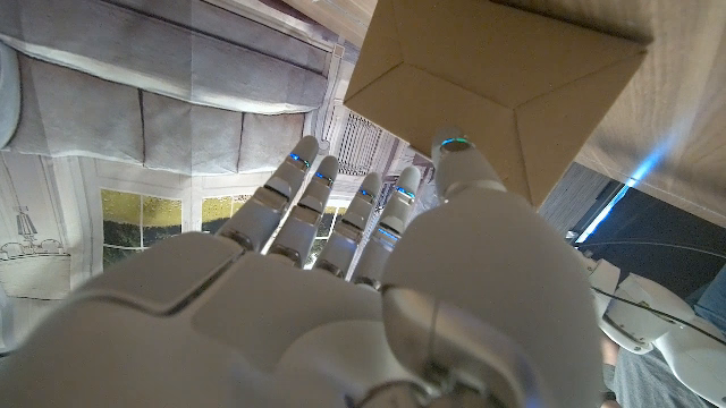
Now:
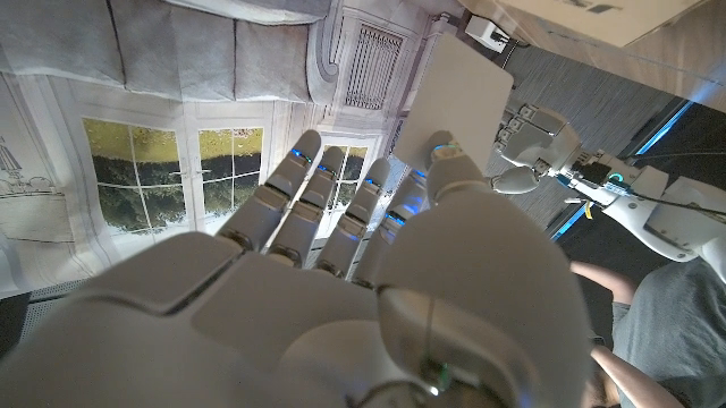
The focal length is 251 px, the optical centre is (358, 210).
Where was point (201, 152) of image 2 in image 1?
[202, 216]
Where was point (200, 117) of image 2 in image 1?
[205, 187]
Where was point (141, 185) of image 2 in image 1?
[143, 246]
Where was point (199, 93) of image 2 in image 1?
[206, 168]
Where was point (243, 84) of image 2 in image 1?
[246, 160]
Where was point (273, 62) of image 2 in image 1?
[273, 141]
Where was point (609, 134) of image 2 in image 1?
[577, 193]
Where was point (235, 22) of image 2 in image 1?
[243, 114]
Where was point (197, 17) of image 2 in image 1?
[212, 112]
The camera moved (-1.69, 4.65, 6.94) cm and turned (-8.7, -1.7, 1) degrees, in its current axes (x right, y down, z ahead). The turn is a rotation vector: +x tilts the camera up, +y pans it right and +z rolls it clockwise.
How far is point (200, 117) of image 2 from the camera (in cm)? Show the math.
Match in image 1: (205, 187)
Lens distortion: small, but non-square pixels can throw off triangulation
Depth ≈ 53.6 cm
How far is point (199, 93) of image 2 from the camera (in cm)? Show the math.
Match in image 1: (206, 168)
Lens distortion: small, but non-square pixels can throw off triangulation
Depth ≈ 50.9 cm
